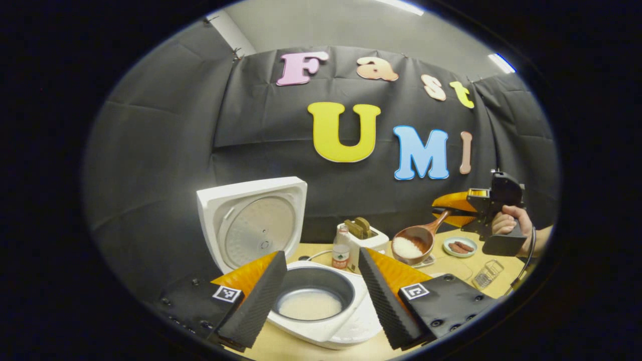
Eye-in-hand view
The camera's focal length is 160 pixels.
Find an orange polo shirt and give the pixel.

I'd need a view that shows the orange polo shirt, and this one doesn't.

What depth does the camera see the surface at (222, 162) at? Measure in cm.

Around 68.6 centimetres.

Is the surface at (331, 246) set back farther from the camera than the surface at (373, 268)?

yes

